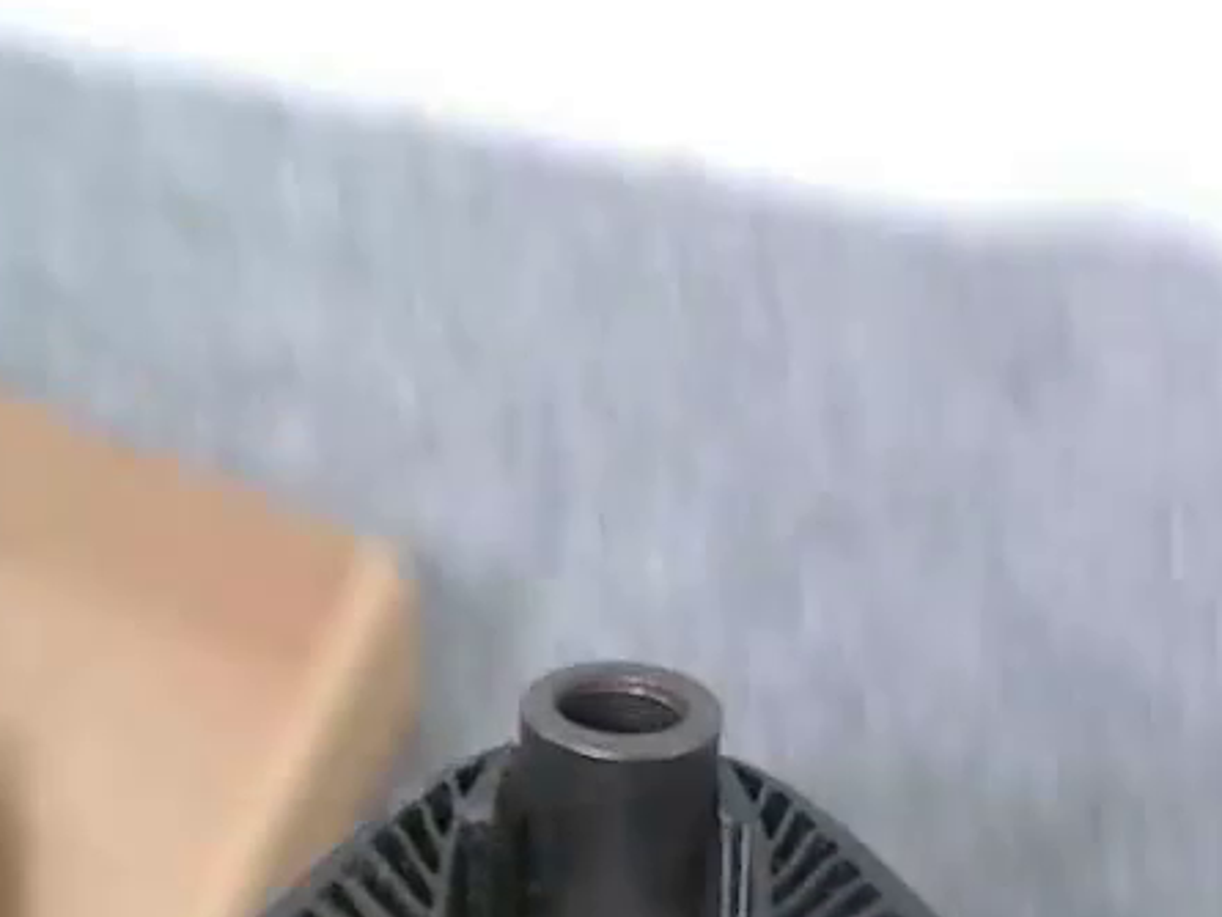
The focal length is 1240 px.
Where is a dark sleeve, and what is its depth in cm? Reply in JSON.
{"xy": [616, 866], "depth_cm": 10.8}
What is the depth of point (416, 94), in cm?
29.8
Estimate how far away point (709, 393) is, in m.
0.269
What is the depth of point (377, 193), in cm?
29.2
